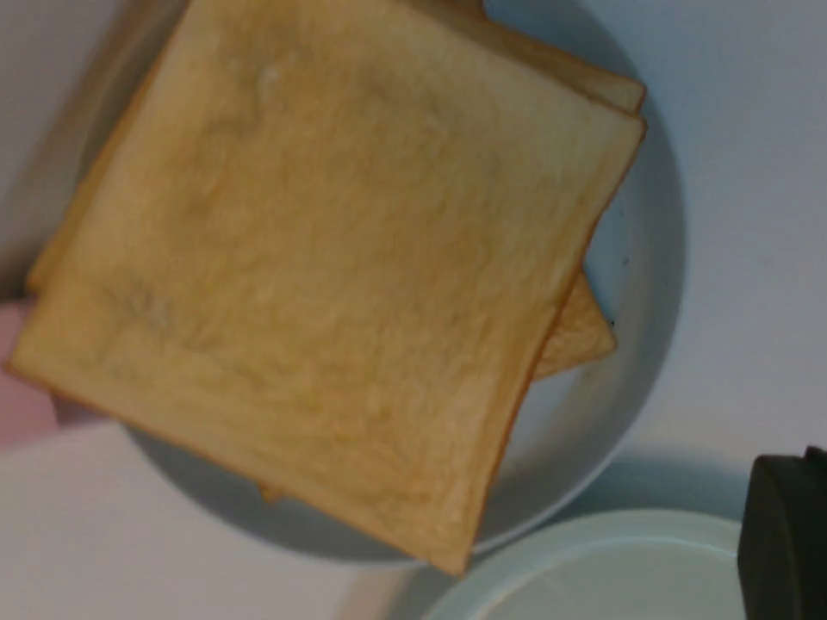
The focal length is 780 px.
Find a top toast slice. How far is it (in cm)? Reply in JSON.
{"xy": [332, 257], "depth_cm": 19.7}
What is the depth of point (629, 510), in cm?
23.2
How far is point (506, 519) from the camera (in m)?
0.23
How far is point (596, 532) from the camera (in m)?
0.23
